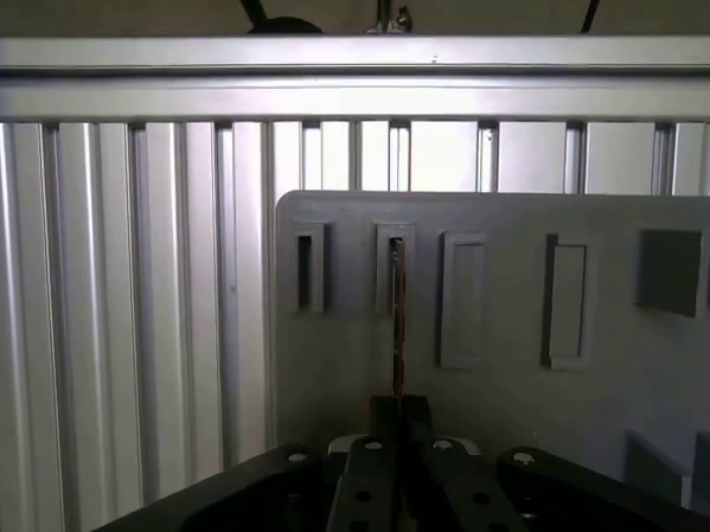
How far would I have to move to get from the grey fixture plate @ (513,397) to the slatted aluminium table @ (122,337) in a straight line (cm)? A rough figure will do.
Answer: 18 cm
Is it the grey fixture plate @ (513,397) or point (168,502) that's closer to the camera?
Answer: point (168,502)
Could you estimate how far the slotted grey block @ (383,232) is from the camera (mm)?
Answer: 200 mm
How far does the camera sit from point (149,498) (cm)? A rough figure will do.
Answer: 23 cm
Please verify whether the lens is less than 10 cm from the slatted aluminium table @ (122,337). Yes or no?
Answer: no
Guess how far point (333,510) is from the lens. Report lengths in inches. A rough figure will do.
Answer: 3 in
